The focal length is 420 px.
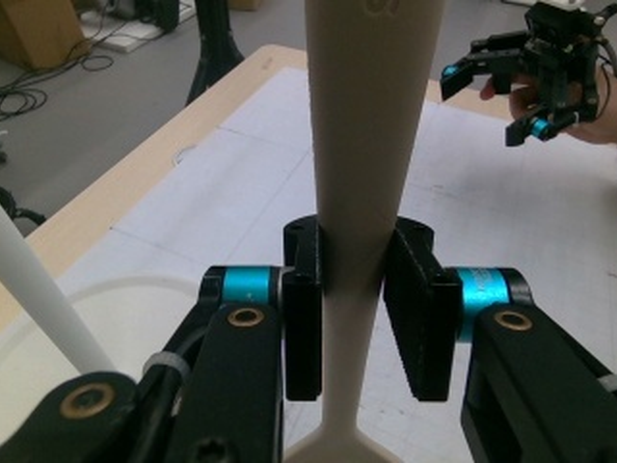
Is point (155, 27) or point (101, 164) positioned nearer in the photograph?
point (101, 164)

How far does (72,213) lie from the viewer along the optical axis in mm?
455

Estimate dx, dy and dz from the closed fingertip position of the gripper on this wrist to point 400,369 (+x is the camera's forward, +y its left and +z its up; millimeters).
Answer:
(222, -62, -103)

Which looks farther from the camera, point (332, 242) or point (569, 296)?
point (569, 296)

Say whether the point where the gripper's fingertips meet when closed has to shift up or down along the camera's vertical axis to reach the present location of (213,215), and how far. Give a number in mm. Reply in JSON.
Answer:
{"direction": "up", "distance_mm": 25}

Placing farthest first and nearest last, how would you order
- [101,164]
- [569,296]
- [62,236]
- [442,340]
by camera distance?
[101,164], [62,236], [569,296], [442,340]

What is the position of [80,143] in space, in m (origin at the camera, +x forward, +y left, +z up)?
(1.576, 0.858, 0.329)

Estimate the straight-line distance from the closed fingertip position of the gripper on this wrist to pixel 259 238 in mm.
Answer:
319

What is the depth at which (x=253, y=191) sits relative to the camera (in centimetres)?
47.4

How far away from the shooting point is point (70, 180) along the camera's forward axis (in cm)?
143.8

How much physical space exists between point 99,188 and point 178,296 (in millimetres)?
206

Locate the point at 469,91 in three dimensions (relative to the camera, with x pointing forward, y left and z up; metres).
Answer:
(0.646, -0.251, 0.218)

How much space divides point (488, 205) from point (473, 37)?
7.266 feet

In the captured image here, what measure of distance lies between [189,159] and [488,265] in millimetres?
358

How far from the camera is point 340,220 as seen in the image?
0.299ft

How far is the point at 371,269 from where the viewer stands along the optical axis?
10.6cm

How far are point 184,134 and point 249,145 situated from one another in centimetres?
10.4

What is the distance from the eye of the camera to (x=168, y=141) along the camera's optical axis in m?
0.558

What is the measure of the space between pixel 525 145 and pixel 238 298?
573 mm

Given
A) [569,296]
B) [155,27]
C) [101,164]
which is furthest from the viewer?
[155,27]

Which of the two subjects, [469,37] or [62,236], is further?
[469,37]

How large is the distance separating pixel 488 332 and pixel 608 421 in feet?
0.066

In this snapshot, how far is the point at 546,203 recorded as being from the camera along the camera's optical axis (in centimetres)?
47.6

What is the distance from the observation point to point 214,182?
482 millimetres

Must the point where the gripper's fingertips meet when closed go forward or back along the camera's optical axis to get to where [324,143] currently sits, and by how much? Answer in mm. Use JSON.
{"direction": "back", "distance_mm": 33}

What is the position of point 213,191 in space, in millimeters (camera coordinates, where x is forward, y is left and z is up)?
(472, 107, 44)

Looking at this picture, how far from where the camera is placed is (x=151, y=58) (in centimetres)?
204.4
